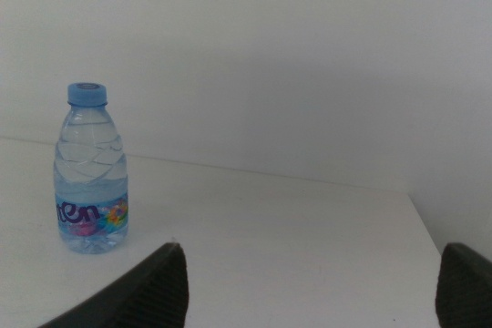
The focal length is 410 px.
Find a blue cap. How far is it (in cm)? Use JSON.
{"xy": [87, 95], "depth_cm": 36.7}
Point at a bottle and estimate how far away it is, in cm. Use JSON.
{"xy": [89, 173], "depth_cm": 38.1}
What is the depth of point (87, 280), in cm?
38.2
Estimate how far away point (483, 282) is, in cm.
9.2
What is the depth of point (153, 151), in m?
0.648
